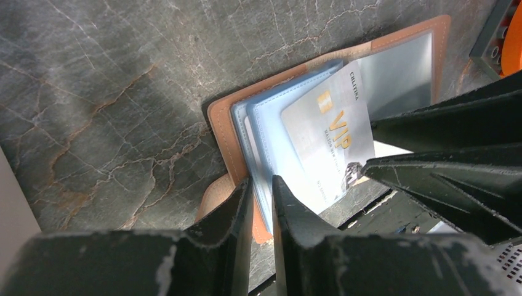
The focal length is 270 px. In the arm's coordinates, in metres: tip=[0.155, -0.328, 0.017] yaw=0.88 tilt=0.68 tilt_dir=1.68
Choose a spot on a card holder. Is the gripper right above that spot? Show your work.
Card holder: at (436, 26)
Spot straight below the gripper: (253, 174)
Error right in the picture ≈ 0.141 m
Error up in the picture ≈ 0.081 m
Picture right, in the arm's axes = (cos(yaw), sin(yaw)) = (cos(0.88), sin(0.88)) = (0.637, 0.771)
Picture up, in the arm's axes = (-sin(yaw), cos(yaw)) = (-0.771, 0.637)
Move = error right * picture right + error up * picture up = 0.141 * (0.637, 0.771) + 0.081 * (-0.771, 0.637) = (0.027, 0.160) m
New position = tip + move = (0.155, -0.328) + (0.027, 0.160) = (0.182, -0.168) m
Distance to move = sqrt(0.027^2 + 0.160^2) = 0.162 m
Lined up (within 0.02 m)? 0.162 >= 0.02, so no
